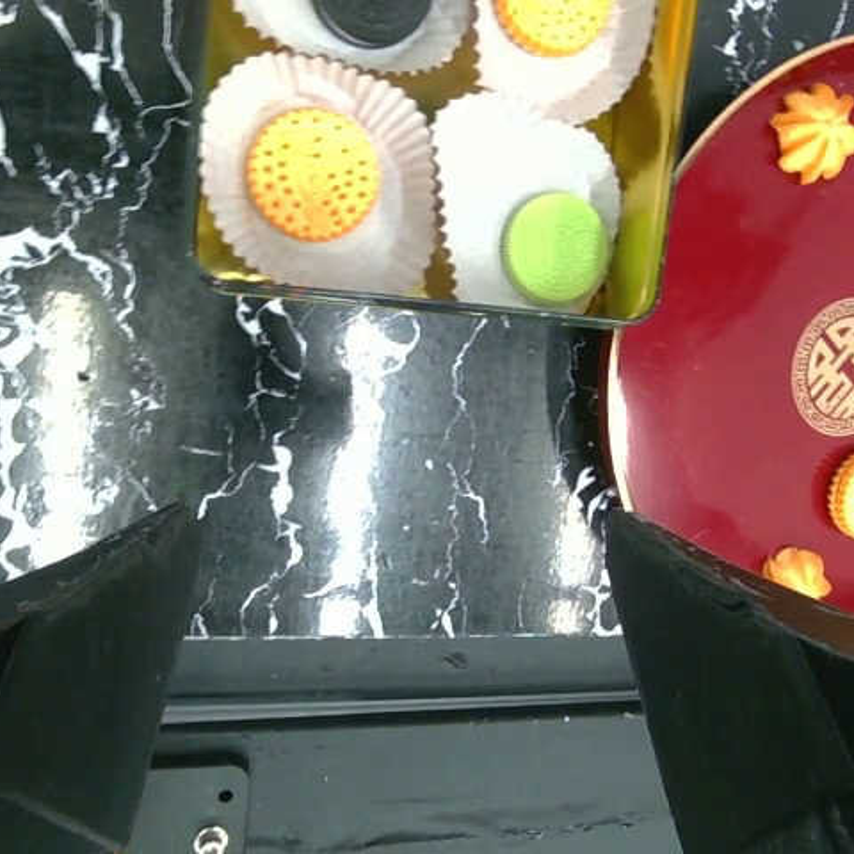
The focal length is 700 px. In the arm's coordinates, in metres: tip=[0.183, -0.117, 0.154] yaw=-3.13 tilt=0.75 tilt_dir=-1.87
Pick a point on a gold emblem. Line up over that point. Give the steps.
Gold emblem: pixel (849, 351)
Spot straight below the gripper: (315, 423)
Error right in the picture ≈ 0.270 m
Error up in the picture ≈ 0.030 m
Picture right, in the arm's axes = (cos(yaw), sin(yaw)) = (cos(-3.13), sin(-3.13)) = (-1.000, -0.012)
Picture up, in the arm's axes = (-sin(yaw), cos(yaw)) = (0.012, -1.000)
Move = error right · picture right + error up · picture up = 0.270 · (-1.000, -0.012) + 0.030 · (0.012, -1.000) = (-0.270, -0.033) m
Target = tip + move = (0.183, -0.117) + (-0.270, -0.033) = (-0.087, -0.150) m
Distance to move = √((-0.270)² + (-0.033)²) = 0.272 m
Lined up to begin with (within 0.02 m)? 0.272 ≥ 0.02, so no
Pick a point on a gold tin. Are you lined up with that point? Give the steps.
Gold tin: pixel (639, 132)
Spot straight below the gripper: (315, 423)
Error right in the picture ≈ 0.128 m
Error up in the picture ≈ 0.119 m
Picture right, in the arm's axes = (cos(yaw), sin(yaw)) = (cos(-3.13), sin(-3.13)) = (-1.000, -0.012)
Picture up, in the arm's axes = (-sin(yaw), cos(yaw)) = (0.012, -1.000)
Move = error right · picture right + error up · picture up = 0.128 · (-1.000, -0.012) + 0.119 · (0.012, -1.000) = (-0.127, -0.121) m
Target = tip + move = (0.183, -0.117) + (-0.127, -0.121) = (0.056, -0.238) m
Distance to move = √((-0.127)² + (-0.121)²) = 0.175 m
Lined up (within 0.02 m)? 0.175 ≥ 0.02, so no
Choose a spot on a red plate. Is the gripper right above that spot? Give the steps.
Red plate: pixel (813, 330)
Spot straight below the gripper: (315, 423)
Error right in the picture ≈ 0.246 m
Error up in the picture ≈ 0.040 m
Picture right, in the arm's axes = (cos(yaw), sin(yaw)) = (cos(-3.13), sin(-3.13)) = (-1.000, -0.012)
Picture up, in the arm's axes = (-sin(yaw), cos(yaw)) = (0.012, -1.000)
Move = error right · picture right + error up · picture up = 0.246 · (-1.000, -0.012) + 0.040 · (0.012, -1.000) = (-0.246, -0.043) m
Target = tip + move = (0.183, -0.117) + (-0.246, -0.043) = (-0.063, -0.160) m
Distance to move = √((-0.246)² + (-0.043)²) = 0.250 m
Lined up (within 0.02 m)? 0.250 ≥ 0.02, so no
